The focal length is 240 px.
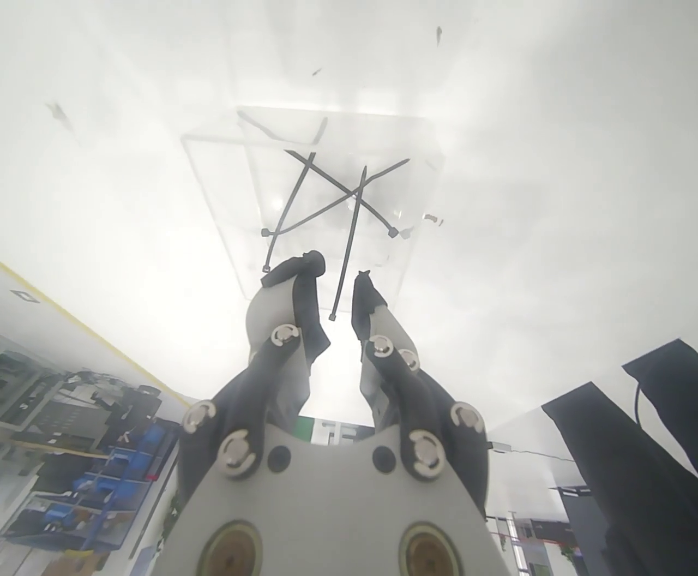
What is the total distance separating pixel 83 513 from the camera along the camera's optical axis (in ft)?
11.60

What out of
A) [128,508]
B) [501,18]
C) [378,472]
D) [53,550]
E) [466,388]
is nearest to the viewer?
[378,472]

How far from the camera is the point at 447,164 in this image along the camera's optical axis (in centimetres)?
12.1

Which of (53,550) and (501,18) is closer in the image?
(501,18)

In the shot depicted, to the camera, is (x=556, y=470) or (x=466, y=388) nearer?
(x=466, y=388)

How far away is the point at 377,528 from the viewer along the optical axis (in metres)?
0.05

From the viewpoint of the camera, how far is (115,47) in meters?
0.11

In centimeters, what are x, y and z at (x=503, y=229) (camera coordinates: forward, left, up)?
(14.2, -9.8, 3.3)

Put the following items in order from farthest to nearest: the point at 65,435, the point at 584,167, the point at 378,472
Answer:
the point at 65,435
the point at 584,167
the point at 378,472

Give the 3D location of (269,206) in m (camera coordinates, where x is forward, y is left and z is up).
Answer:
(0.153, 0.042, 0.050)

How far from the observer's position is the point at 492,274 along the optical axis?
0.548 ft

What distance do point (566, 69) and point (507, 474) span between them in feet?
16.09

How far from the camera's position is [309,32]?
94 mm

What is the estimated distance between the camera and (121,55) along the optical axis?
10.8cm

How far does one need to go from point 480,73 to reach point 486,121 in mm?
18

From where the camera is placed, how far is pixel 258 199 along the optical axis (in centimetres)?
15.0

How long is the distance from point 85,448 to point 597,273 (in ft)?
14.80

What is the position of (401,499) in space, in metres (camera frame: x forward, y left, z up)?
(0.055, -0.015, -0.048)

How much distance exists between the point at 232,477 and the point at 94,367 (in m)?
3.81

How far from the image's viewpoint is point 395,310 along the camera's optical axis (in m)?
0.21

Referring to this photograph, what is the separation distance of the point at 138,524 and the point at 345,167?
254.57 inches

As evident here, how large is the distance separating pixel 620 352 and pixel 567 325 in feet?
0.20

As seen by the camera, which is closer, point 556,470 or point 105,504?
point 556,470
